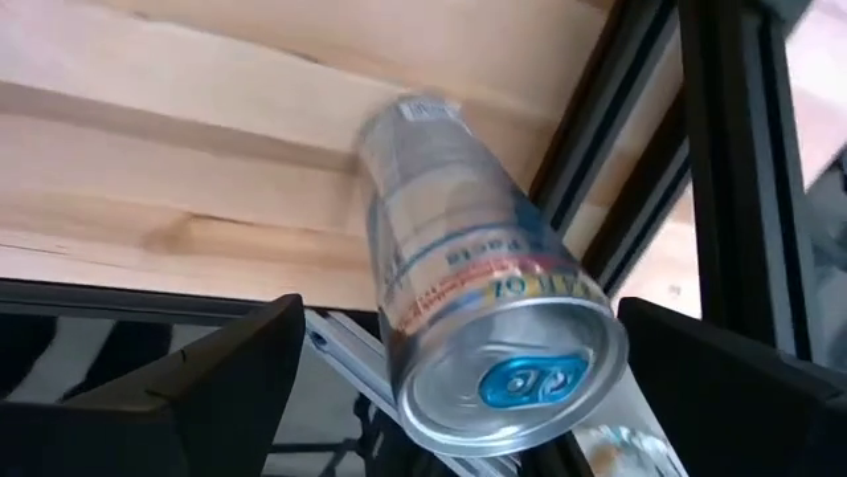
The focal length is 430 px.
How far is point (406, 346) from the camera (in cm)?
9.2
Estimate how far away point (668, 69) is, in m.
0.197
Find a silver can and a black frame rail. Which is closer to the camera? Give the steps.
Silver can: at (483, 298), depth: about 8.8 cm
Black frame rail: at (721, 146), depth: about 12.7 cm
Comparison: 8.8 < 12.7
Closer to the camera: silver can
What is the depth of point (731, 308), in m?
0.116
